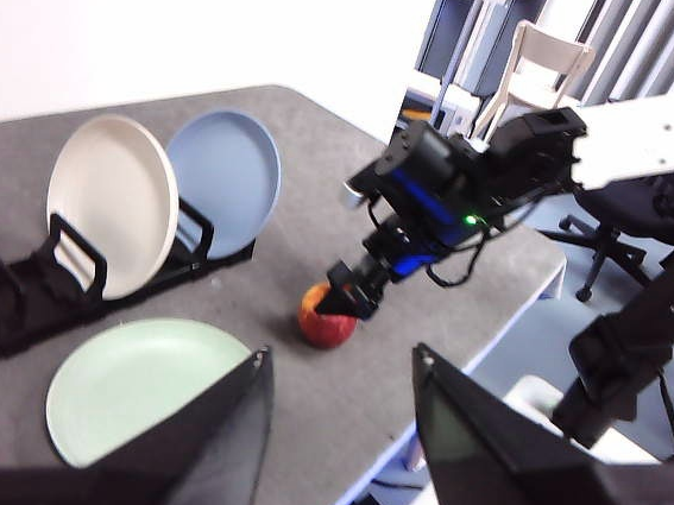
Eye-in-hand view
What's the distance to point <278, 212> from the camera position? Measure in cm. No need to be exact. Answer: ~87 centimeters
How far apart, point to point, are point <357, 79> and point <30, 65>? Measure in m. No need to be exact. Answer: ~0.94 meters
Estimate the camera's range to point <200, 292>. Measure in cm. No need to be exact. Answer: ~68 centimeters
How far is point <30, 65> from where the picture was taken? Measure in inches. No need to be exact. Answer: ~34 inches
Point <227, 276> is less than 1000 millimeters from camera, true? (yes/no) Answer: yes
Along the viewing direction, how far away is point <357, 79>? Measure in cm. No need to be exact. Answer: ~161 centimeters
